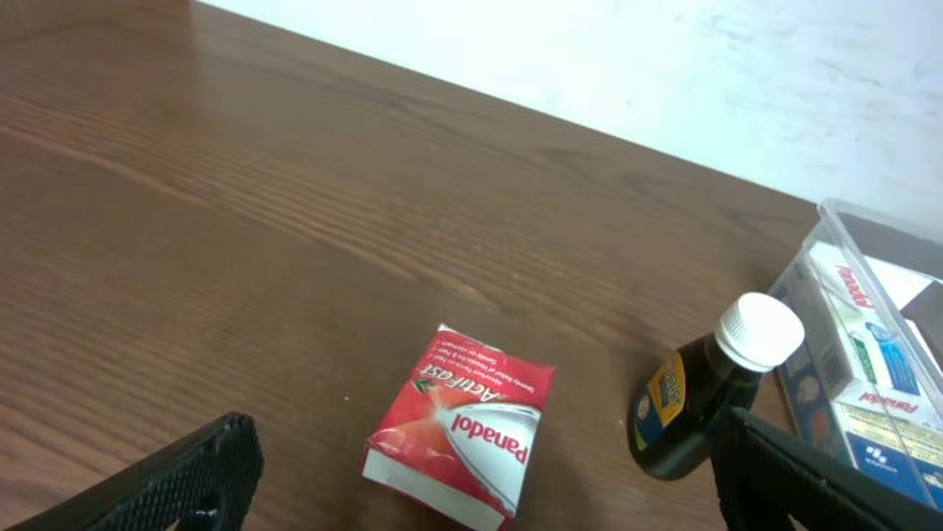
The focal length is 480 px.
how far is the dark bottle at pixel (707, 398) off the gripper centerline, left or right? [inches] 4.3 in to the right.
How far apart sideways are the gripper tips and the container at pixel (846, 221), and in what direction? [inches] 10.8 in to the right.
Please check if the fingers are aligned to the red box at pixel (460, 428) within 2 in. Write 1 for yes and 0 for no. 0
